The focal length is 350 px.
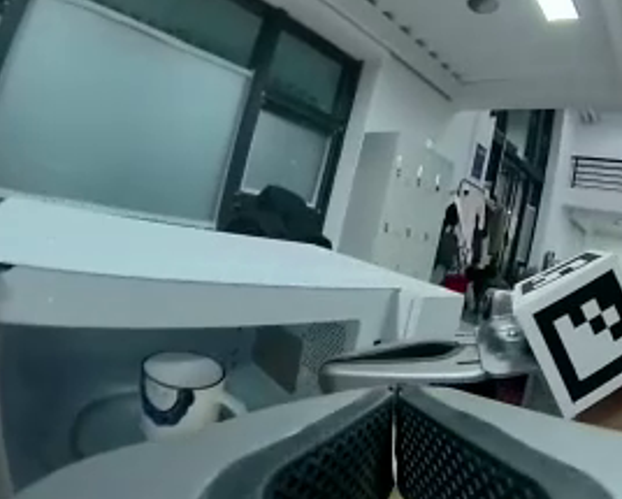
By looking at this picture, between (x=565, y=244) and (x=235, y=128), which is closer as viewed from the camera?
(x=235, y=128)

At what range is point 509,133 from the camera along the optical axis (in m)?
4.072

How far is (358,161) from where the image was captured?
2.959m

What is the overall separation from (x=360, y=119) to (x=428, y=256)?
1448 mm

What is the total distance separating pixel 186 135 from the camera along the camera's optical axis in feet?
8.333

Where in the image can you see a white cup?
(184, 393)

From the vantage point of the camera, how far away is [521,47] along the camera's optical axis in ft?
8.041

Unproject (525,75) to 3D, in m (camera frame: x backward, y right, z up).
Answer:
(-2.870, 2.130, 1.789)

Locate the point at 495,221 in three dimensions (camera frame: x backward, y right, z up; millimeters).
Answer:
(-4003, 2308, 333)

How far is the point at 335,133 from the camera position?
3.166 meters

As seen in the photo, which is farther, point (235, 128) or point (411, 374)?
point (235, 128)

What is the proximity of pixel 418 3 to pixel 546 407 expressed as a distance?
314.2cm

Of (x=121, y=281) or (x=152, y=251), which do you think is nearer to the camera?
(x=121, y=281)

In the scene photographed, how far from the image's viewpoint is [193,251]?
1.054ft

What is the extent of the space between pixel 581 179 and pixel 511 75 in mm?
1957

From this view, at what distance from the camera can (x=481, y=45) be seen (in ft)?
8.690

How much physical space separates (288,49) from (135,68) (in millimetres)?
1298

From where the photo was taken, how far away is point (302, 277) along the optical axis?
1.021 feet
